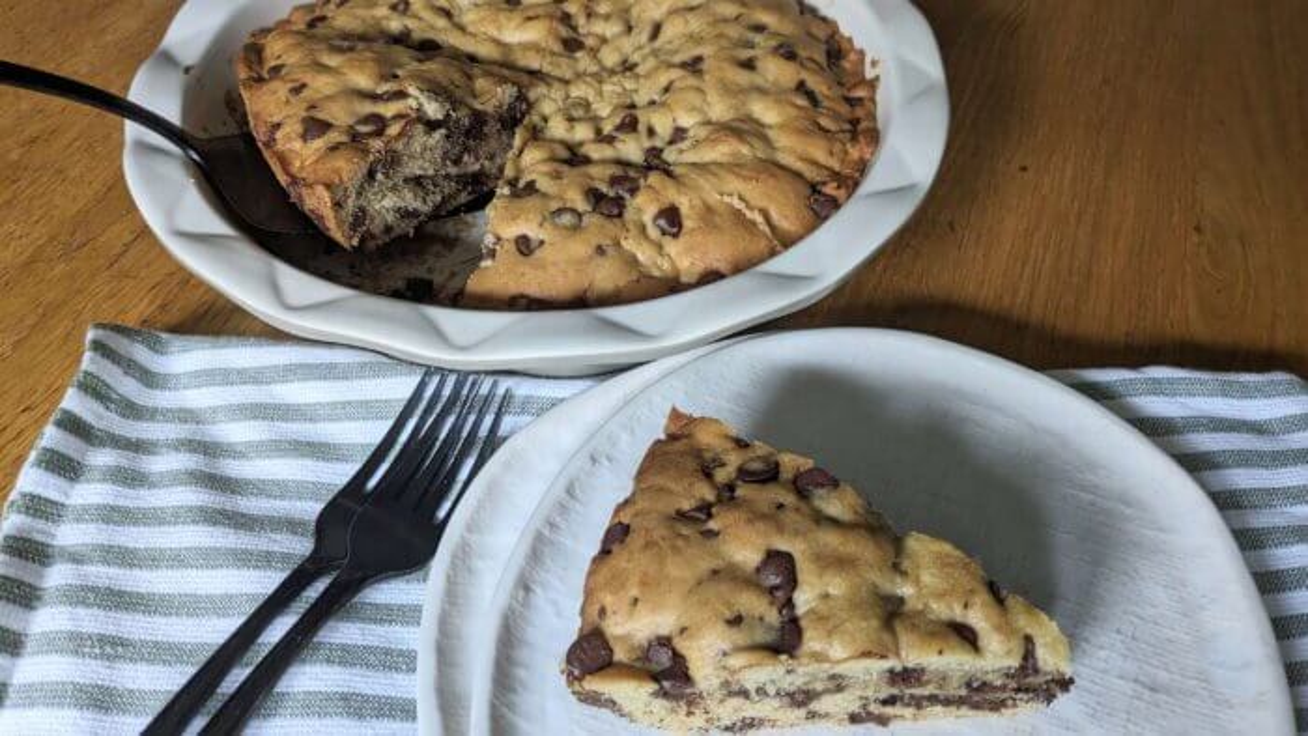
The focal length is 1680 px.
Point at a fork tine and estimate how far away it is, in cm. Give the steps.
Location: (477, 460)
Edges: (440, 523), (512, 393)
Size in pixels = sqrt((512 - 440)^2 + (523 - 393)^2) = 149 px
True size: about 4.3 cm
Depth = focal length * true size / size in pixels = 1680 * 4.3 / 149 = 48.5 cm
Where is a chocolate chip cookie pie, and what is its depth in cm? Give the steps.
Location: (789, 602)
Edges: (591, 565), (1069, 662)
Size in pixels = sqrt((1069 - 591)^2 + (662 - 565)^2) = 488 px
True size: about 11.9 cm
Depth = focal length * true size / size in pixels = 1680 * 11.9 / 488 = 41.0 cm
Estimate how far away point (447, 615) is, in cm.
42.5
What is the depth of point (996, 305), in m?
0.536
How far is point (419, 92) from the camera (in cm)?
56.4
